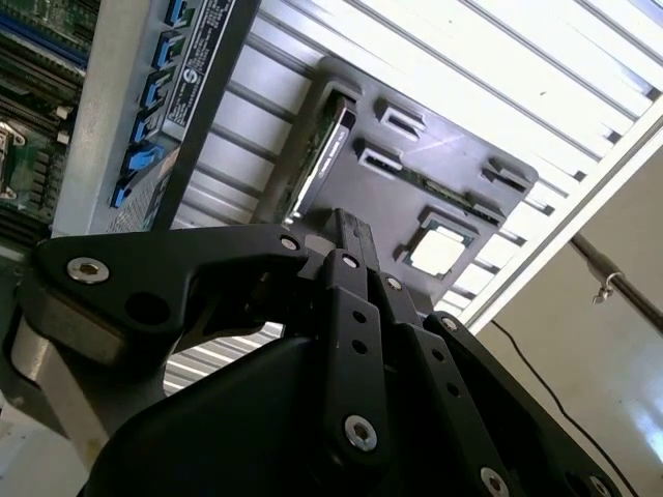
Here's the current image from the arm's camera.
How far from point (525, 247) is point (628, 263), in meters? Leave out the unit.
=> 1.316
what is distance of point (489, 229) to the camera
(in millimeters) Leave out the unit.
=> 390
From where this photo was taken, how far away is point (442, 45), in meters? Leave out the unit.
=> 0.317
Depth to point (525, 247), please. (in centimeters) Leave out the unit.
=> 41.2
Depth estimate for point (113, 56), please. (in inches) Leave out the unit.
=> 6.5
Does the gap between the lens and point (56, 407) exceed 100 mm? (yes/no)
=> no
